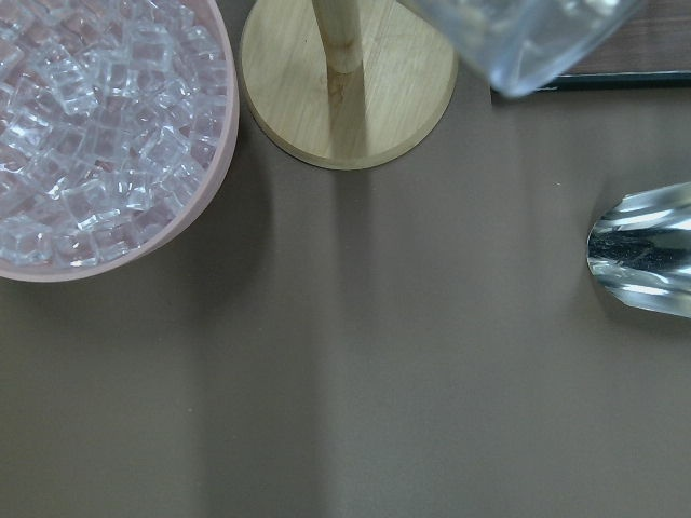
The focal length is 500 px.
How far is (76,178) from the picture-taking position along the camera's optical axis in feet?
1.03

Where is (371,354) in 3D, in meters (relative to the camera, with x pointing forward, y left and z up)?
(0.349, -0.018, -0.068)

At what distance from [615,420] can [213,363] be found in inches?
11.05

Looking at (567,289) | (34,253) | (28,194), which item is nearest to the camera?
(34,253)

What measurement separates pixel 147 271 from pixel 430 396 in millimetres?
220

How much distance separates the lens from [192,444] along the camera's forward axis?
0.35 metres

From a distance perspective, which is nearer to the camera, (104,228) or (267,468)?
(104,228)

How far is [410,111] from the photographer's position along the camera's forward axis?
343 millimetres

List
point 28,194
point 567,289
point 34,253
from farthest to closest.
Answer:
point 567,289, point 28,194, point 34,253

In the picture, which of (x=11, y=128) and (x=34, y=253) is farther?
(x=11, y=128)

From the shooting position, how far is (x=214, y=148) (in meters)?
0.28

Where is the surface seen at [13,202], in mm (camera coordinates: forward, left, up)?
(303, 203, 34)

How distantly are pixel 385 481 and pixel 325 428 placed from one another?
0.06 m

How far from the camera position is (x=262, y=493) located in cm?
35.0

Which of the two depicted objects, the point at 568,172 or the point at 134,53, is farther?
the point at 568,172

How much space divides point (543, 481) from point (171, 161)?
0.32 meters

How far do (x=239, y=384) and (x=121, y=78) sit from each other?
215mm

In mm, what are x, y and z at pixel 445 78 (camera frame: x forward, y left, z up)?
(343, -68, 123)

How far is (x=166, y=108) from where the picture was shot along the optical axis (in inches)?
11.85

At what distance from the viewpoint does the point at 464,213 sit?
0.35 meters

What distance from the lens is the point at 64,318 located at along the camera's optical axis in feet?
1.19

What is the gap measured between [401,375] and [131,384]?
0.19 m

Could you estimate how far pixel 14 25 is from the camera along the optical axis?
12.09 inches
